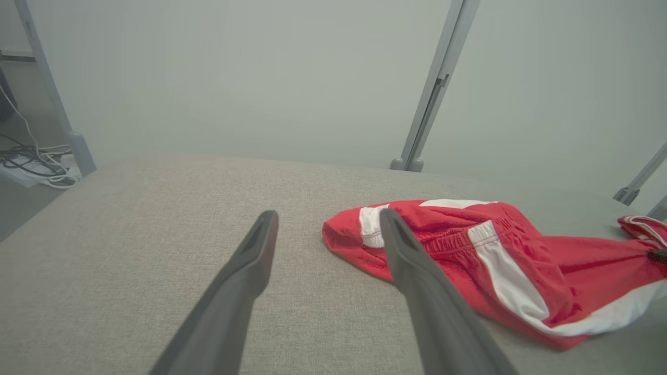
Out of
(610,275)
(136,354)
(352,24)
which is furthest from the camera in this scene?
(352,24)

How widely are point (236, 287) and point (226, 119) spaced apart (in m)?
0.732

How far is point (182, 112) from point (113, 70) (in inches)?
7.00

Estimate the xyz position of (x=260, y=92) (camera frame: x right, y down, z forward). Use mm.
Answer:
(-194, -285, 677)

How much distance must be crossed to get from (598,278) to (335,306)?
276 mm

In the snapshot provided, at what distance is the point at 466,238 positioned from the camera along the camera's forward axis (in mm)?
252

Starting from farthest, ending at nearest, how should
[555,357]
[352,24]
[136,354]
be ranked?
[352,24], [555,357], [136,354]

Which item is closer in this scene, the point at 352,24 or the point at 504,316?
the point at 504,316

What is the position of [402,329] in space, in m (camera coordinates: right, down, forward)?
(0.059, 0.111, 0.214)

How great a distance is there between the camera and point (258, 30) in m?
0.600

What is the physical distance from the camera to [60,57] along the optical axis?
0.573 metres

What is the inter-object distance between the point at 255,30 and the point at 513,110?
0.779 metres

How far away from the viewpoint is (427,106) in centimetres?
75.1

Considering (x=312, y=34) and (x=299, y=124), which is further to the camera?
(x=299, y=124)

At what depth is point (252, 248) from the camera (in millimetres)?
84

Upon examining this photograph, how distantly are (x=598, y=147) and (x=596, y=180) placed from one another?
0.172 m

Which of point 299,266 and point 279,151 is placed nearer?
point 299,266

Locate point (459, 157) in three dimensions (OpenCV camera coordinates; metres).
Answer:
(0.429, -0.144, 0.860)

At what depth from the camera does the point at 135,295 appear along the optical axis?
206mm

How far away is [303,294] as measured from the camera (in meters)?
0.226

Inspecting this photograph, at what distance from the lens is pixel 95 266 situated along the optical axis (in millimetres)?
223

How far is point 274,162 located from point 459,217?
0.313 meters

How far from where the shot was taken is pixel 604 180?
0.962m
